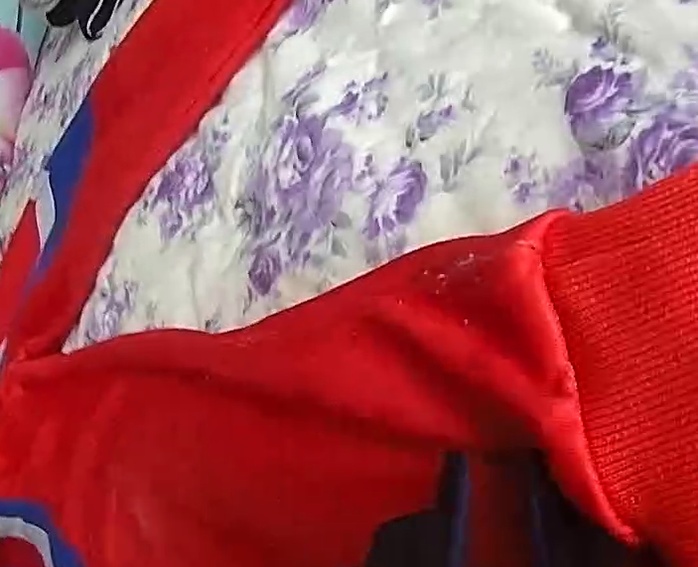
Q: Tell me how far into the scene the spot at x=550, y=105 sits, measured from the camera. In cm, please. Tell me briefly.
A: That's 12cm.
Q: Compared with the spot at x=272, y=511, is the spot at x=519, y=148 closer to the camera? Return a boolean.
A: True
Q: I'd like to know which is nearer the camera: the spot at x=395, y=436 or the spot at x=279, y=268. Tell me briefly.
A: The spot at x=395, y=436 is closer.
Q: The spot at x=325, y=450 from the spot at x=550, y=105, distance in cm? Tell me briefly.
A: About 9cm apart.
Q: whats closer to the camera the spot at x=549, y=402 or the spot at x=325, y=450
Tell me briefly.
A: That would be the spot at x=549, y=402.
